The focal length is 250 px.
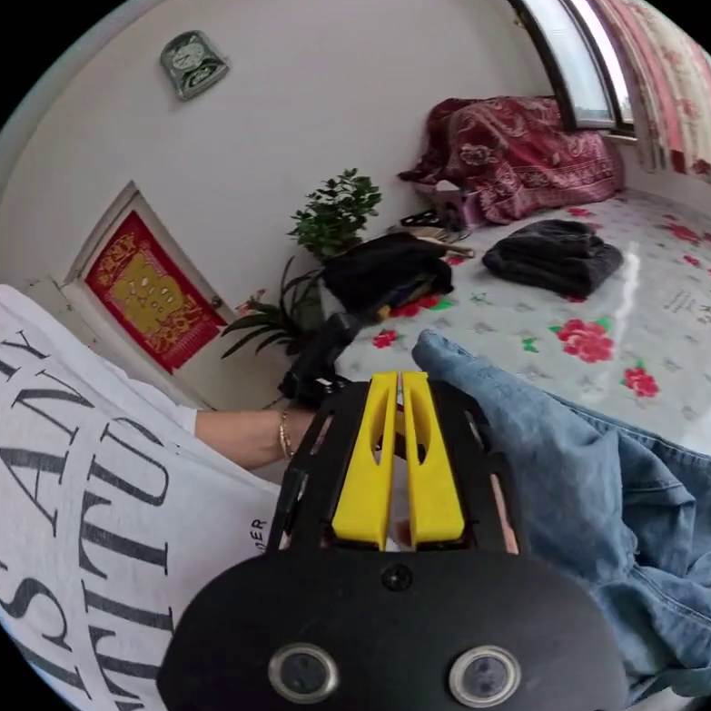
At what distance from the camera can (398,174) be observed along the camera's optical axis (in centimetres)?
127.8

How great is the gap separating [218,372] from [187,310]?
51.3 centimetres

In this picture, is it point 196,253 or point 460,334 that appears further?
point 196,253

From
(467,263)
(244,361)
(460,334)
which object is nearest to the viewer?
(460,334)

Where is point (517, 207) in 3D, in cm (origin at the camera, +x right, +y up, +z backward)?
(74.3, 73.5, -96.4)

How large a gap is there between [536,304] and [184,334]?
1.99 m

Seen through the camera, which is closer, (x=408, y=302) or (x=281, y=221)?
(x=408, y=302)

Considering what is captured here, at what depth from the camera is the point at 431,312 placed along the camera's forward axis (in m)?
0.76

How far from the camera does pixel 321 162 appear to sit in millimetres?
1183

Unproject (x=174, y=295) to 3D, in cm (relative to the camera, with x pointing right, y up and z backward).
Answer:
(-120.6, 41.6, -147.4)

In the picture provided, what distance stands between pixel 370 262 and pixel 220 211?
106.0 cm

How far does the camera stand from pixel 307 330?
4.944ft

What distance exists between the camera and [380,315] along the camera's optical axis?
2.645 ft

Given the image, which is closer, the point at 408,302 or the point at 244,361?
the point at 408,302

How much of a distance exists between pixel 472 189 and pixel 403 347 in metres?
0.91

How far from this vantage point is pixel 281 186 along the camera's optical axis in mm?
1212

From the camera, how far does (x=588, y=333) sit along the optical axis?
437mm

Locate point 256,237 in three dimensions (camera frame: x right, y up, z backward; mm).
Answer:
(-562, 661, -1320)

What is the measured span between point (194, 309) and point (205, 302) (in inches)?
3.78

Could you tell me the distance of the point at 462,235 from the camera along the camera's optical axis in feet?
3.51

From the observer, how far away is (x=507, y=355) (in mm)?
522

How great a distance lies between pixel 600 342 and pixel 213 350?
6.673ft

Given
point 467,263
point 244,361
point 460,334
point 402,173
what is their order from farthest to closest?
point 244,361 → point 402,173 → point 467,263 → point 460,334
